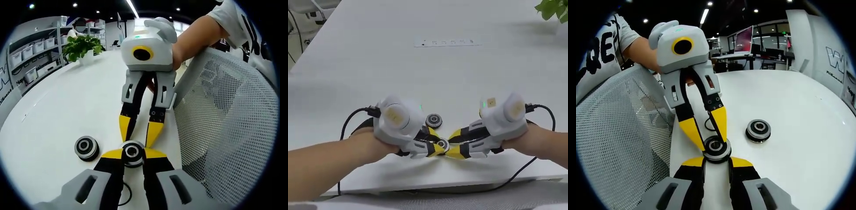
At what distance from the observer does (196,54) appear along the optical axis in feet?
0.622

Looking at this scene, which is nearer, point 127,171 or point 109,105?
point 127,171

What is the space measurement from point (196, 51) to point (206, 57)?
0.031 m

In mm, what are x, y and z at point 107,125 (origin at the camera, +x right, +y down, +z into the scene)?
(-61, 37, 177)

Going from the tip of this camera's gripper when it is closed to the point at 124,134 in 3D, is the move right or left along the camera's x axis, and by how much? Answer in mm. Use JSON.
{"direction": "left", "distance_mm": 25}

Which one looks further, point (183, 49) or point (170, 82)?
point (183, 49)

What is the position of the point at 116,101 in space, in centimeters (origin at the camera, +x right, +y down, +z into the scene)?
(-5.8, -1.6, 23.9)

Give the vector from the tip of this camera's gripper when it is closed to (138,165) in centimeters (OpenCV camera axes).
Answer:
(-0.4, 2.7, 0.0)

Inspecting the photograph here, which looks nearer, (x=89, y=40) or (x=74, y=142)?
(x=74, y=142)

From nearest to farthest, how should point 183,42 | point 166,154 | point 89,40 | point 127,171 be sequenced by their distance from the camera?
1. point 127,171
2. point 166,154
3. point 183,42
4. point 89,40

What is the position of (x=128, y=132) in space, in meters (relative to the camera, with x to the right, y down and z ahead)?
(-0.016, 0.041, 0.144)

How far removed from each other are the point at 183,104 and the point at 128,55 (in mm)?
182

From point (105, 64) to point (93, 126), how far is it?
51.9 centimetres

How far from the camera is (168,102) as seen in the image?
0.129 metres

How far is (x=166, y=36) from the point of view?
97mm

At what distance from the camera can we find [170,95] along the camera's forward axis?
0.129m

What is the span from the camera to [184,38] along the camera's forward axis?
0.541 ft

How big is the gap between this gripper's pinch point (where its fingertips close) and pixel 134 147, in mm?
14

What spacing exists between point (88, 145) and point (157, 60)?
160mm

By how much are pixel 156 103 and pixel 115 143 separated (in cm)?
9.5

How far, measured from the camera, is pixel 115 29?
3.172 m

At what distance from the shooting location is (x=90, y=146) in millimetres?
121

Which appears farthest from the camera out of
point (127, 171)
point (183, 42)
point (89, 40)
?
point (89, 40)

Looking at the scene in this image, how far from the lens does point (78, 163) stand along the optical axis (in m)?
0.109

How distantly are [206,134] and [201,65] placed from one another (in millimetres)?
170

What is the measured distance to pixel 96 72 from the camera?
0.431 m

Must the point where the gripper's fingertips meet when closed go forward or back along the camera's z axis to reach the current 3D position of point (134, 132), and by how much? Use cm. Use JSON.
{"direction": "forward", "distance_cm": 5.2}
